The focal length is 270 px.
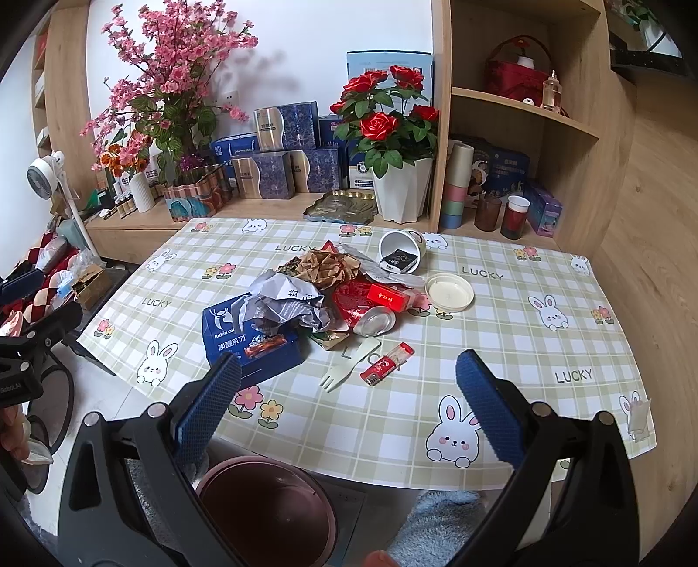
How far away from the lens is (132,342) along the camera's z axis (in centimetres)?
39.0

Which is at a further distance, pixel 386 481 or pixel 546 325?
pixel 546 325

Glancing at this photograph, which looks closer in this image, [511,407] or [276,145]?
[511,407]

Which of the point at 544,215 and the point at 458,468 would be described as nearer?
the point at 458,468

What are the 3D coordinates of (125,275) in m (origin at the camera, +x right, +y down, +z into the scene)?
(-1.021, -0.017, 0.913)

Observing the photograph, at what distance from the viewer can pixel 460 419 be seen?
29.2 centimetres

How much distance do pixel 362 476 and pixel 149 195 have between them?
1.410 m

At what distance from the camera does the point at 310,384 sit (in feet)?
1.140

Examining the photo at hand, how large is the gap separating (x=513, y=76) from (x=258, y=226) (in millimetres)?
860

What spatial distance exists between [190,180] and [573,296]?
1.308 meters

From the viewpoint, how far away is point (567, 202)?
1.872 feet

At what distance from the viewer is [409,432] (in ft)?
0.942

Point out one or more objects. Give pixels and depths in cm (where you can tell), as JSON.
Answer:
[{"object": "round lid", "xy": [449, 292], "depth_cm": 47.2}, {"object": "red pack", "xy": [386, 298], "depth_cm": 38.9}, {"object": "brown bin", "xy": [266, 506]}, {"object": "metal tray", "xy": [340, 207], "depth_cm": 81.7}, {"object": "tipped white cup", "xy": [388, 242], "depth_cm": 51.8}, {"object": "red tube", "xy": [386, 364], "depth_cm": 35.7}]

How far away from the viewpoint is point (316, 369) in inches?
14.39

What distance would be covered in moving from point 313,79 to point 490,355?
100.8cm

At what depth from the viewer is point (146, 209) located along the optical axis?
40.06 inches

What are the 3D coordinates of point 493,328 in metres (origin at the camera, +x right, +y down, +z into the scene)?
(0.244, 0.082, 0.404)

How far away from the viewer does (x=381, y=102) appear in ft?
1.538
